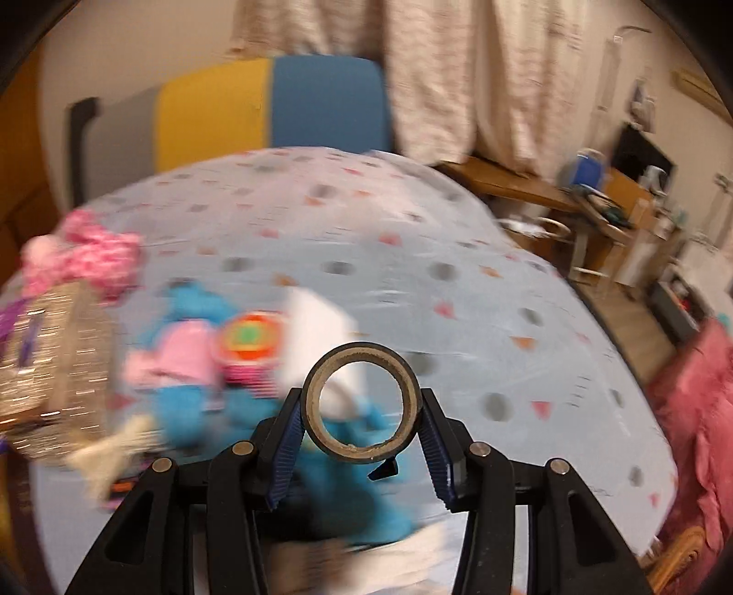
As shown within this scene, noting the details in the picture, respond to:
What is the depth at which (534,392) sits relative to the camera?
26.8 centimetres

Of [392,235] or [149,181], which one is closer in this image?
[392,235]

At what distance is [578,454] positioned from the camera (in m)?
0.21

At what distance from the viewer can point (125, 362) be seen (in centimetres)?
23.4

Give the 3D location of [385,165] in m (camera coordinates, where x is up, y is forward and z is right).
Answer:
(0.364, 0.594, 0.059)

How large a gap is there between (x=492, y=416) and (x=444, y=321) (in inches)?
4.96

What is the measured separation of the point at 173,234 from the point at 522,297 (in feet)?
1.98

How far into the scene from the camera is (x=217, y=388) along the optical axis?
0.619 feet

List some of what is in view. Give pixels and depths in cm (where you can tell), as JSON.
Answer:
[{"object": "black tape roll", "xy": [362, 403]}, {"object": "blue plush toy", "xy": [183, 398], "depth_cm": 17.8}, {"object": "white sponge", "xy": [316, 330], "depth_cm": 18.9}, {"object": "patterned tablecloth", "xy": [412, 275], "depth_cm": 36.8}, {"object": "wooden desk", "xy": [550, 192], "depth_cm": 77.9}]

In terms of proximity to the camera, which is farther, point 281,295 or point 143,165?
point 143,165

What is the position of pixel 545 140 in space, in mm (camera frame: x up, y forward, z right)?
(787, 847, 816)

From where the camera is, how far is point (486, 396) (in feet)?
0.86

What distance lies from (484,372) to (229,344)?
252 mm

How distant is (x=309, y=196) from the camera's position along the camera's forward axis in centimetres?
45.1

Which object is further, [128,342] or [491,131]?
[491,131]

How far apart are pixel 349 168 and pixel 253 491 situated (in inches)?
22.98

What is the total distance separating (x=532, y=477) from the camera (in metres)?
0.06

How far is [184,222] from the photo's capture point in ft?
1.46
